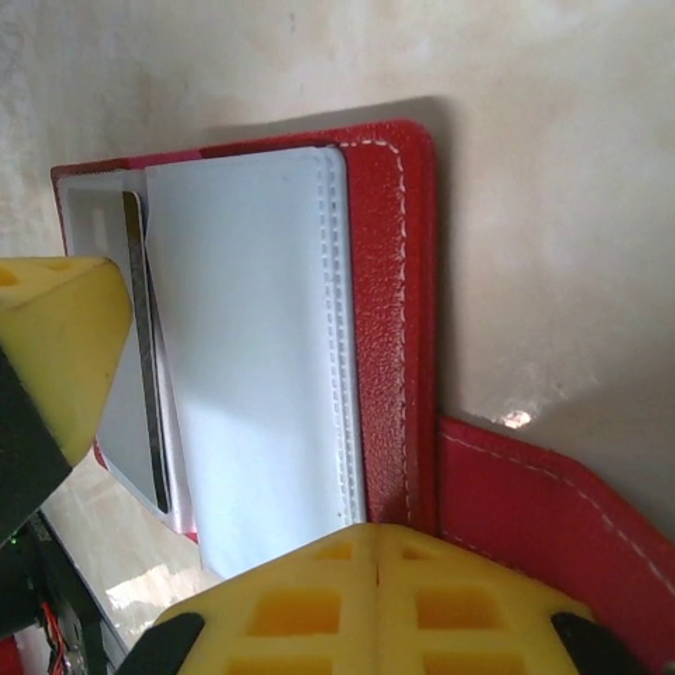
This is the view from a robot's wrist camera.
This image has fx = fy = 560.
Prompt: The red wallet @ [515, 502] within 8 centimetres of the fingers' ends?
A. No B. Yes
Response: B

